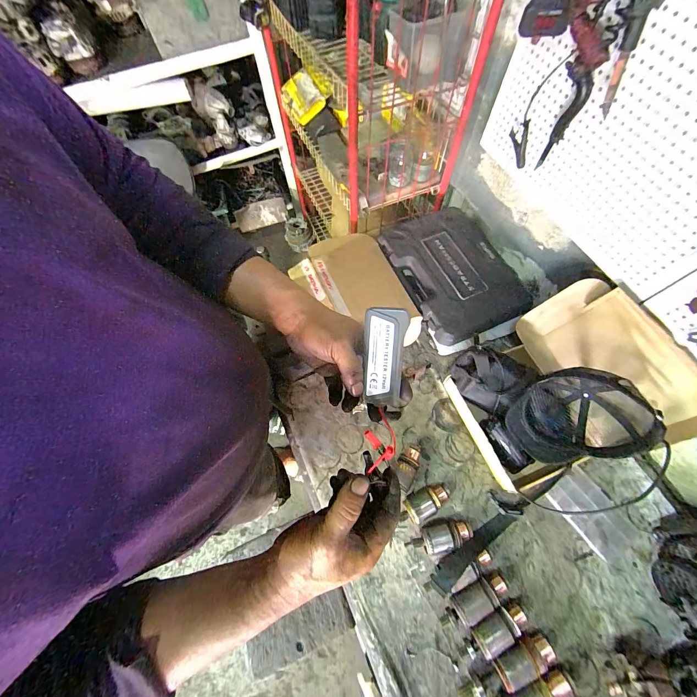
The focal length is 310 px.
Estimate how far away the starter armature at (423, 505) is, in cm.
66.3
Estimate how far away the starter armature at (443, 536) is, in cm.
63.4
